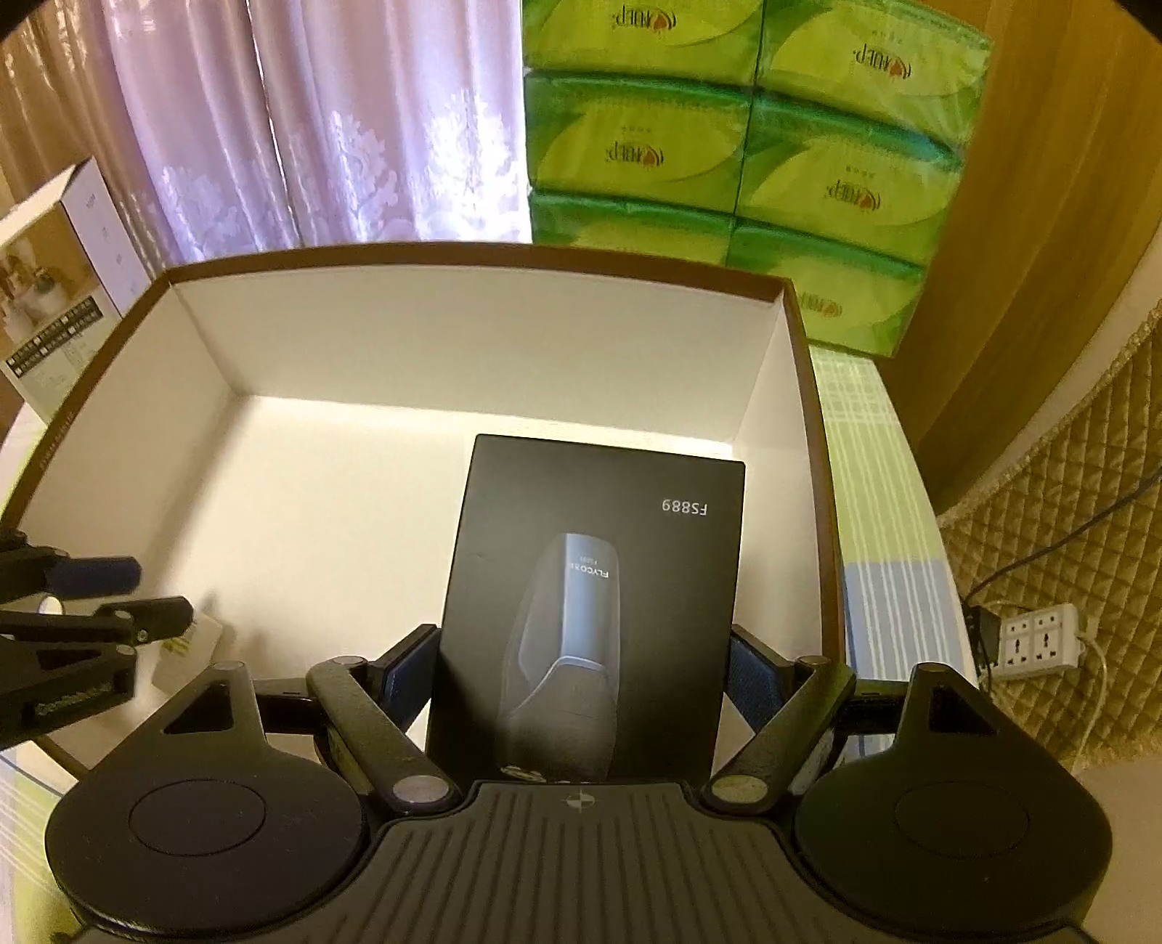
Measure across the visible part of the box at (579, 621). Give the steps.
Real span ≈ 6.9 cm
Edges: (445, 605), (727, 640)
Span in the image = √((727 - 445)² + (640 - 605)²) = 284 px
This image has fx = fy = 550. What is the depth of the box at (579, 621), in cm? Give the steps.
Depth = focal length · real span / span in the image = 550 · 6.9 / 284 = 13.4 cm
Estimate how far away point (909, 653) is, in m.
0.238
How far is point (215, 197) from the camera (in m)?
0.986
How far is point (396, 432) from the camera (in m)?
0.307
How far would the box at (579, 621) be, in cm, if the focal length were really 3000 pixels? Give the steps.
Depth = focal length · real span / span in the image = 3000 · 6.9 / 284 = 72.9 cm
